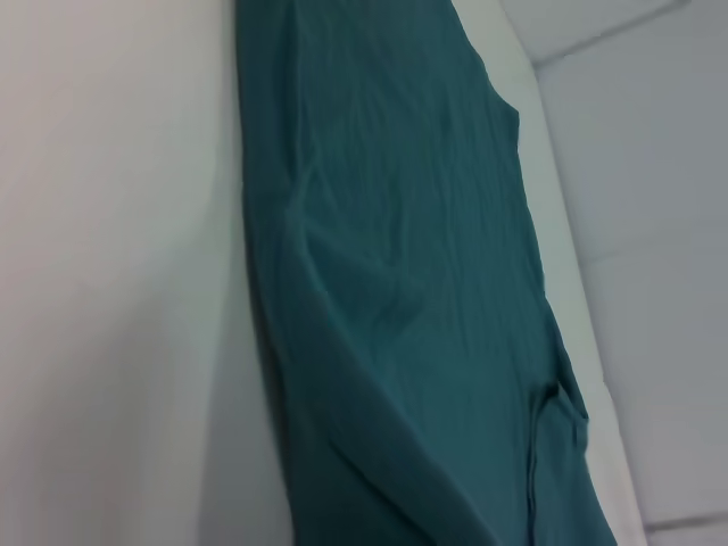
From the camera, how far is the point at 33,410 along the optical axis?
0.170m

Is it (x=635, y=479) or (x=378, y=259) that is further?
(x=635, y=479)

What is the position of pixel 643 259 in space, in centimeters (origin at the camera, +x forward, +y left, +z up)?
(94.9, -38.9, 2.4)

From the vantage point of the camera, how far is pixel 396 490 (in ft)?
0.820

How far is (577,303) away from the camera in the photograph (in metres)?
0.897

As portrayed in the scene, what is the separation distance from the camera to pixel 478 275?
1.732ft

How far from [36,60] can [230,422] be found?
126 millimetres

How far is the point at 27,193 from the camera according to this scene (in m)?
0.187

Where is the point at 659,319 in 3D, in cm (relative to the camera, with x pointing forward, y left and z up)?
(90.9, -39.3, -5.4)

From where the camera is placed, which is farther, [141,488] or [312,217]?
[312,217]

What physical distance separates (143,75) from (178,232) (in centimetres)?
5.9

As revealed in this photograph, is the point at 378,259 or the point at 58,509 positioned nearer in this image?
the point at 58,509

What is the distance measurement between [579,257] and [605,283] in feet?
0.184

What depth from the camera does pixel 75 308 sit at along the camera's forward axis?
190mm

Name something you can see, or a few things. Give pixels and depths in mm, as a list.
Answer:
- shirt (398, 284): 349 mm

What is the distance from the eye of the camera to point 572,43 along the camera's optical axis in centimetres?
110.8

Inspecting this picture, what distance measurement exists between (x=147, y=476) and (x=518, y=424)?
35.7 cm

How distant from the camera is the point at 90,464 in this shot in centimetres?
17.9
